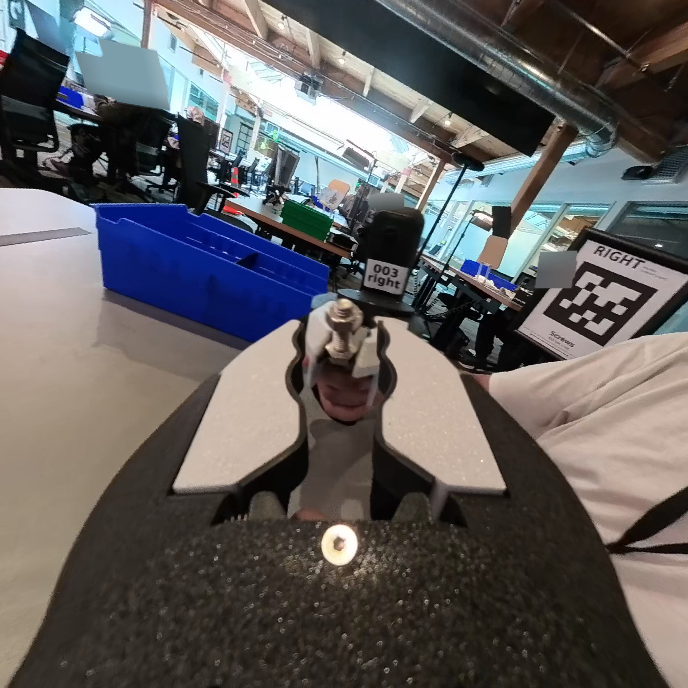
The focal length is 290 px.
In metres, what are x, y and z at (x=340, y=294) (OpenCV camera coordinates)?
(-0.003, -0.044, 0.256)

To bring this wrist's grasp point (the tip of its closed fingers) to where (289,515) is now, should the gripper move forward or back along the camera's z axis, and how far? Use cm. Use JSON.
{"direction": "forward", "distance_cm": 7.9}

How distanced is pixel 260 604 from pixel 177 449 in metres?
0.041

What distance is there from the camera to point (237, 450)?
2.71 inches

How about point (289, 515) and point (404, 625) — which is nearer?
point (404, 625)

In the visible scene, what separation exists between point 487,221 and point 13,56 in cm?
344.9

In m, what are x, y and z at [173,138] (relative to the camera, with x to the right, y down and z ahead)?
(-2.157, -2.603, 3.662)

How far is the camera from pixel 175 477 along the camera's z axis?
0.063 meters

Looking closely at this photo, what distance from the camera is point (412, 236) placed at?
0.248 m

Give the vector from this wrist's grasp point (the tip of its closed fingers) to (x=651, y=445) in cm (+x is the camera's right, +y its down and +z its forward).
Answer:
(30.8, 11.1, 14.5)

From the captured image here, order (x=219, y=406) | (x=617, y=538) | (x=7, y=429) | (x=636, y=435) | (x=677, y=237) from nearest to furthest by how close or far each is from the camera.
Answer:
(x=219, y=406)
(x=7, y=429)
(x=617, y=538)
(x=636, y=435)
(x=677, y=237)

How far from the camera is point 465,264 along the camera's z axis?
9.482 feet

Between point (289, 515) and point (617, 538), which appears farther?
point (617, 538)

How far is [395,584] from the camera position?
1.75 inches

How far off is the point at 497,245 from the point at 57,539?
2821 millimetres

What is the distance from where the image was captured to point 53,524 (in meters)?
0.164

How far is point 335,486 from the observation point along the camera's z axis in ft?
0.860

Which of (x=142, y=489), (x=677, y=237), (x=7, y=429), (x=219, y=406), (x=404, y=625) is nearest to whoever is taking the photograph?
(x=404, y=625)

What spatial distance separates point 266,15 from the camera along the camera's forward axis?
4.817 meters

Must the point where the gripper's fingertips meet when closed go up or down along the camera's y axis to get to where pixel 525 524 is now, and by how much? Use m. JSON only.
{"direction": "down", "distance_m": 0.044}

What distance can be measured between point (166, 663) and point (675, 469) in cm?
41.1

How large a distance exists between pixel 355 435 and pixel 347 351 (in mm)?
200

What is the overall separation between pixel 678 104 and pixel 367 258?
16.572ft

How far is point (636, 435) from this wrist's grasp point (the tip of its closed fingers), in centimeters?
36.1

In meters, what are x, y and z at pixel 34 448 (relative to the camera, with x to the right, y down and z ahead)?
(-0.205, 0.069, 0.192)

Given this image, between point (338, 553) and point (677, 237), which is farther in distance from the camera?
point (677, 237)

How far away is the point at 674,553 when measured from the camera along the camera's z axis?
244mm
